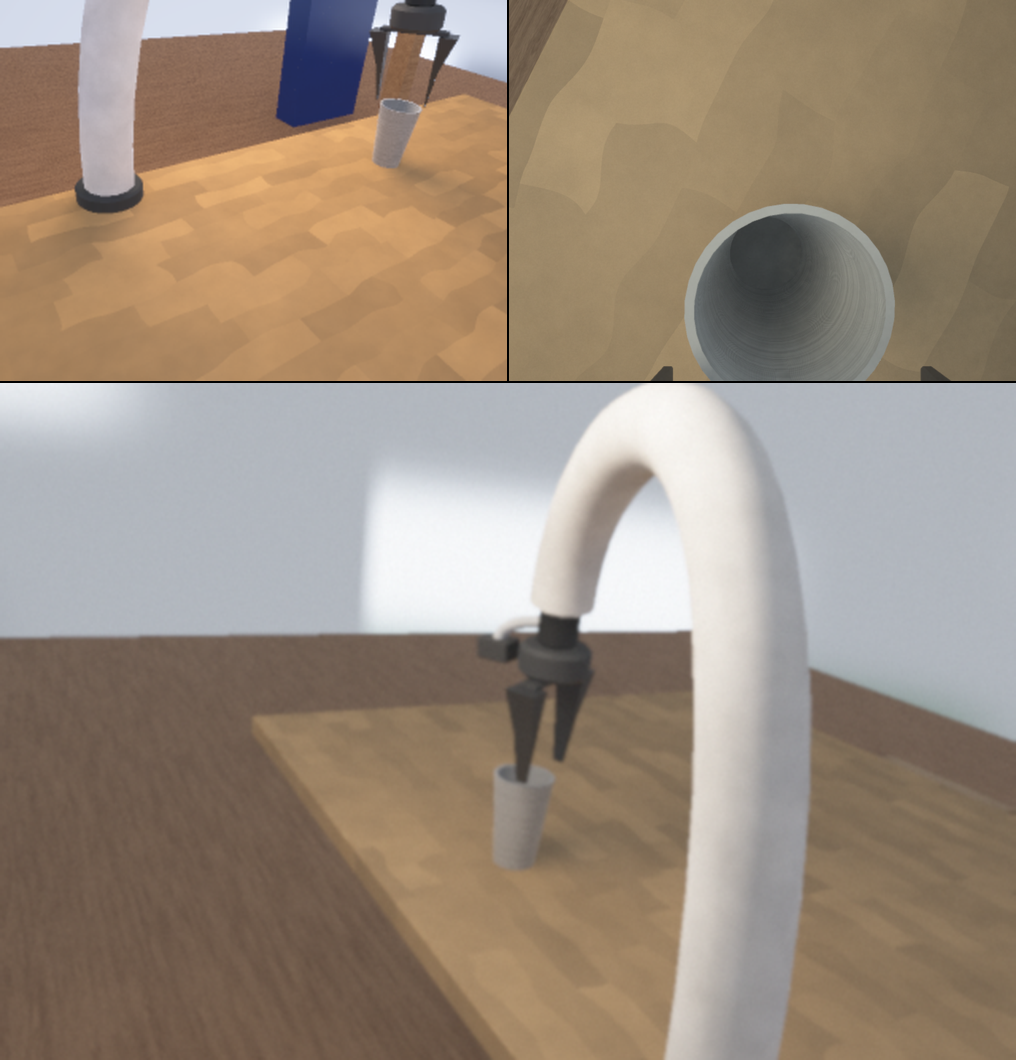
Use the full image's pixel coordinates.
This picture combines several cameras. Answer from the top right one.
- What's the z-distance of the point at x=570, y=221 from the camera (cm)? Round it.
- 22 cm
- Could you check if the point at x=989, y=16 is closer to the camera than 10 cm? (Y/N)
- N
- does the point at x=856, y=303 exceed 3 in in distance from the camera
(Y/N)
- Y
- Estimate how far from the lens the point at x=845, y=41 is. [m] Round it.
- 0.23 m
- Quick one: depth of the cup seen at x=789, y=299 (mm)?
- 207 mm
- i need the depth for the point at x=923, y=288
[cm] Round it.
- 24 cm
